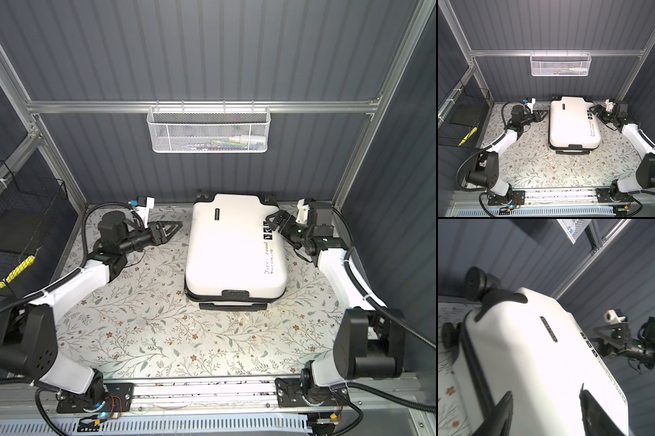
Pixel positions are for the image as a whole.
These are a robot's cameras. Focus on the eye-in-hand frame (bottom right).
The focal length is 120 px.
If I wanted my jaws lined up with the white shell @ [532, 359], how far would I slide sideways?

1.8 centimetres left

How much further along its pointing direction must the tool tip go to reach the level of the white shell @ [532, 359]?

7.2 centimetres

